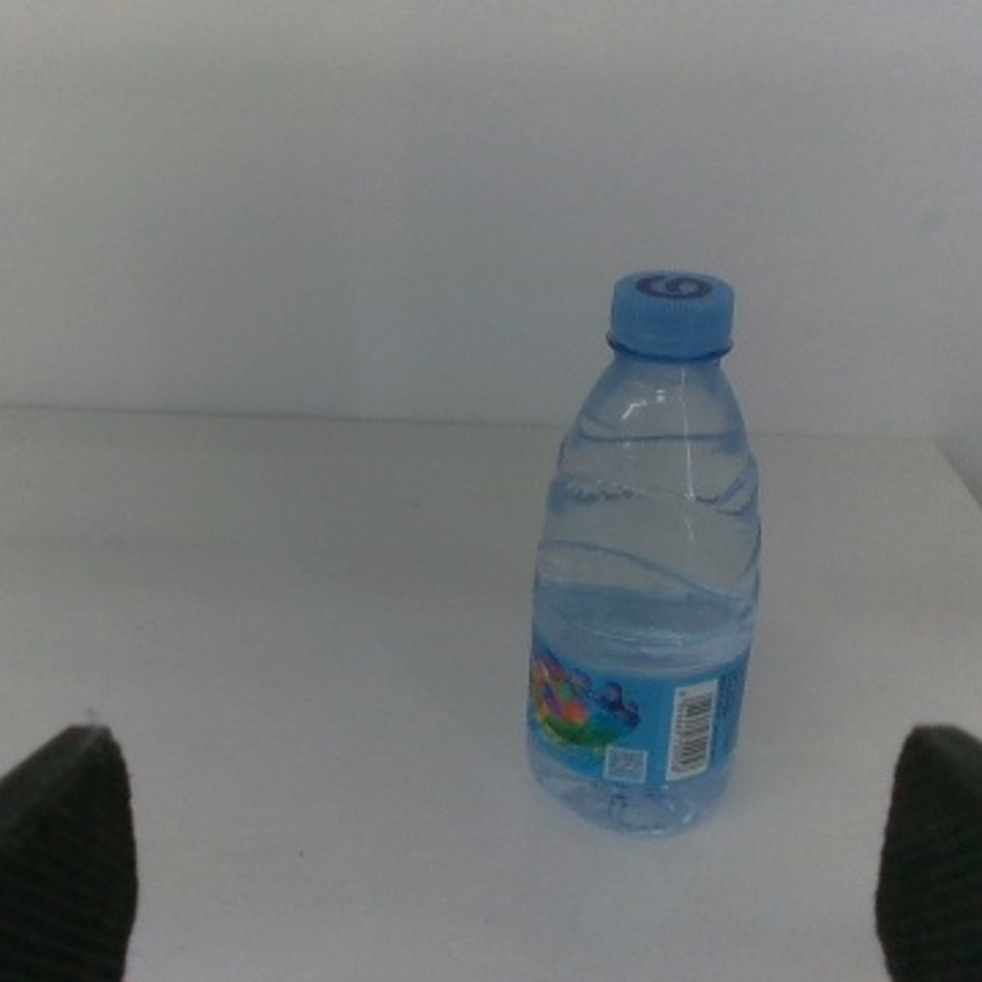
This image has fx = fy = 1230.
how far to the bottle from the fingertips
Answer in centimetres. Roughly is fine. Digits only.
Answer: 23
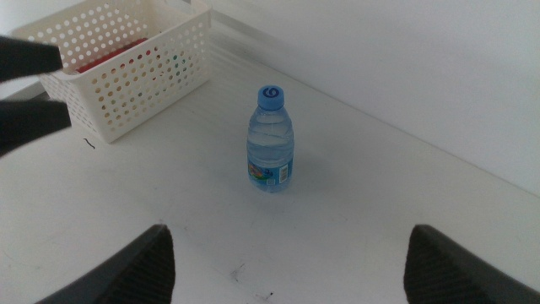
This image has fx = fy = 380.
how far to the bottle from the fingertips
Answer in centimetres. Roughly is fine. Digits only.
Answer: 36
